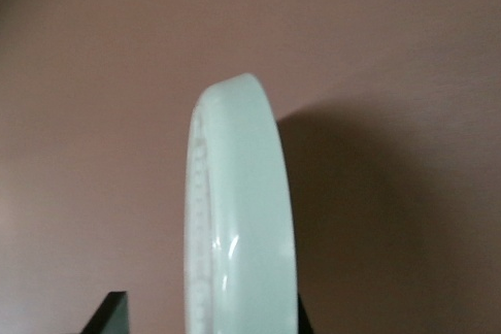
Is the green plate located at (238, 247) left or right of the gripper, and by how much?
Right by 14 millimetres.
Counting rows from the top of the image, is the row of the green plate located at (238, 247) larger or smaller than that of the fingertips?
Smaller.
